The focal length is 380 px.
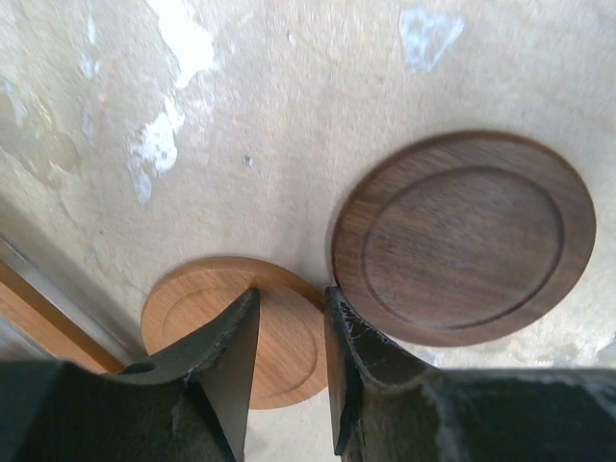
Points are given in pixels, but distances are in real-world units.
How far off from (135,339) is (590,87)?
0.20 metres

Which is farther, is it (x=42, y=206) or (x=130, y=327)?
(x=130, y=327)

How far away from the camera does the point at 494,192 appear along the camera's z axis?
125mm

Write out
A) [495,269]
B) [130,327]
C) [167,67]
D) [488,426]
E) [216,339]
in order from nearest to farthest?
[488,426] → [216,339] → [167,67] → [495,269] → [130,327]

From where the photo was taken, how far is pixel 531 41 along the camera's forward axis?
10.3 cm

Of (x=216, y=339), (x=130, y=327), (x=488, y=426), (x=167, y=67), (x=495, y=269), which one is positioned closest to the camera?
(x=488, y=426)

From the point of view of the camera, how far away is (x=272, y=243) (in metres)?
0.14

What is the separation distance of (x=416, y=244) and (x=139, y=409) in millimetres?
110

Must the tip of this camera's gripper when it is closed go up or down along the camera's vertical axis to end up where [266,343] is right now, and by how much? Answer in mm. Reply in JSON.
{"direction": "down", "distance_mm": 23}

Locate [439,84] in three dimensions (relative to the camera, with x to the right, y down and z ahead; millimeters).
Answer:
(38, -45, 111)

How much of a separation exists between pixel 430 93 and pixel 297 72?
1.59 inches

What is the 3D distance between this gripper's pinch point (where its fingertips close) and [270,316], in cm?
1.5

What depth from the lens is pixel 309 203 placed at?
0.441ft

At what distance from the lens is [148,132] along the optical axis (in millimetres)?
126

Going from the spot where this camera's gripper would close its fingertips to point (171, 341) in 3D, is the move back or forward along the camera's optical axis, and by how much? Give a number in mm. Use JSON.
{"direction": "forward", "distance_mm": 21}

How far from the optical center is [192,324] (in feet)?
0.53

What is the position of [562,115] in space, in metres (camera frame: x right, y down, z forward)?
(0.076, -0.036, 0.112)

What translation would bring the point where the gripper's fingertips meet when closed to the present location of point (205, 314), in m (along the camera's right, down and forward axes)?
(-0.037, 0.009, 0.010)

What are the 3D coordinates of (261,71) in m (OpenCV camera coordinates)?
(-0.016, -0.049, 0.113)

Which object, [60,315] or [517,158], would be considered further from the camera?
[60,315]

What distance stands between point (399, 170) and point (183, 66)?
0.247 feet

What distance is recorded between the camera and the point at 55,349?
0.485ft

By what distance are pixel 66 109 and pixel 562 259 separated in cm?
18.1

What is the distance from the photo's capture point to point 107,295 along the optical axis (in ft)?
0.55

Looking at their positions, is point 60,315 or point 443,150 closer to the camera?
point 443,150

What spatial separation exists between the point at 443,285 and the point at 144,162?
11.9cm

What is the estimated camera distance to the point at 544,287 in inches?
5.60
